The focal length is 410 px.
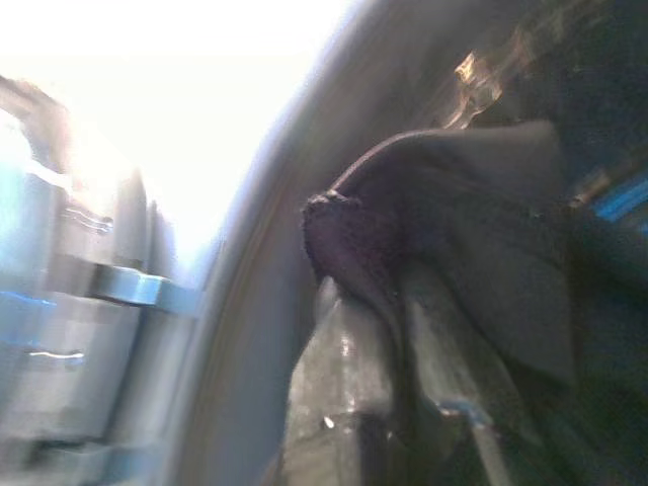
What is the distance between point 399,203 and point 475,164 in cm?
1.7

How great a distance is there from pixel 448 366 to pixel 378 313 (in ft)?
0.045

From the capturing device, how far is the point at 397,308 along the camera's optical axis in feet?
0.214

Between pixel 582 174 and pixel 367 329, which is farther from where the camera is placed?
pixel 582 174

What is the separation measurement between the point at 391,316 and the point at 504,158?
4.2 centimetres

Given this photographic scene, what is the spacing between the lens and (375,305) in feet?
0.220

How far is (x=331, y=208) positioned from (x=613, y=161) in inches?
2.92

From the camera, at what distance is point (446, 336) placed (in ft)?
0.200

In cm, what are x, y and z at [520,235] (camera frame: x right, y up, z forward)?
(3.9, 0.1, 8.0)

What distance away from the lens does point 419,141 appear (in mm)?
77

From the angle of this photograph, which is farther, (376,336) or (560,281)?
(560,281)

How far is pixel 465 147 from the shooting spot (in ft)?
0.259

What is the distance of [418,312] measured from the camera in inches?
2.50

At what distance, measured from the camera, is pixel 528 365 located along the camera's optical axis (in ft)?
0.244

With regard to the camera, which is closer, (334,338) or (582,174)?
(334,338)

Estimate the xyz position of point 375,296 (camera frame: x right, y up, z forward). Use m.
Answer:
(0.008, -0.009, 0.067)

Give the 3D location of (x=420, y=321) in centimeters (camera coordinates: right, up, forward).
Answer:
(1.5, -1.2, 6.2)

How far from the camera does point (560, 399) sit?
0.256 feet

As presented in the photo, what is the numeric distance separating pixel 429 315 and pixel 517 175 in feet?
0.128

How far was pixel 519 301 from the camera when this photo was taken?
7.6 centimetres
